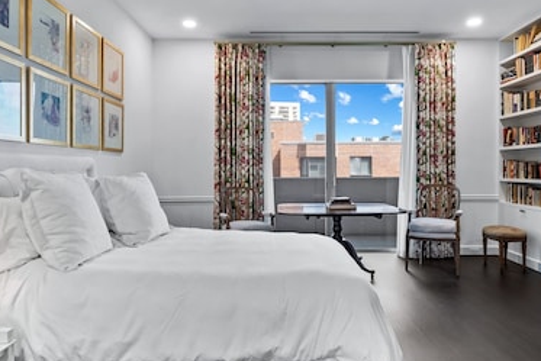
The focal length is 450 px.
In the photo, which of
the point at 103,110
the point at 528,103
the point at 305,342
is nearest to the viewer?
the point at 305,342

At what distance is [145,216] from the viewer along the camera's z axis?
10.1 ft

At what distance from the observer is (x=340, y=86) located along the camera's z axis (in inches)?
228

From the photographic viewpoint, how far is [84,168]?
11.5 feet

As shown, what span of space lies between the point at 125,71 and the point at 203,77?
111 cm

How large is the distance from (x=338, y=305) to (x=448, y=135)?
4.20 m

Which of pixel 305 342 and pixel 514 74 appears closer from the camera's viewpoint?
pixel 305 342

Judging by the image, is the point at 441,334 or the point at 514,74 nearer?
the point at 441,334

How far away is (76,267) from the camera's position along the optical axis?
2.16 meters

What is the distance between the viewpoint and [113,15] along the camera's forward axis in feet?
14.2

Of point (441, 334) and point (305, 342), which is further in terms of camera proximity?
point (441, 334)

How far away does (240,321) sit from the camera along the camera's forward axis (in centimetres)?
198

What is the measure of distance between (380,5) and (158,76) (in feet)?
9.12

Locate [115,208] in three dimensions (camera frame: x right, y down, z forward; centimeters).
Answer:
(-102, 18, 299)

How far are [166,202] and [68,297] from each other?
3631 mm

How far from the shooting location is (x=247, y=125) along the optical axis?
549 centimetres

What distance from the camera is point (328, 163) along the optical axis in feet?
19.3

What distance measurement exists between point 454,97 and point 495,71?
0.64m

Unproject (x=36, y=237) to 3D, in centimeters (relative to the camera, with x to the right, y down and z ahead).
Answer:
(-113, 27, 221)

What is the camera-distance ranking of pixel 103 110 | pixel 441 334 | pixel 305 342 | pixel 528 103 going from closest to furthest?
pixel 305 342
pixel 441 334
pixel 103 110
pixel 528 103

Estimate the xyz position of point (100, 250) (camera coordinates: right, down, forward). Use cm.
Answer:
(-91, 38, 244)

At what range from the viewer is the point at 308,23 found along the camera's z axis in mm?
4962

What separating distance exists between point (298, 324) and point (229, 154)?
12.1 ft
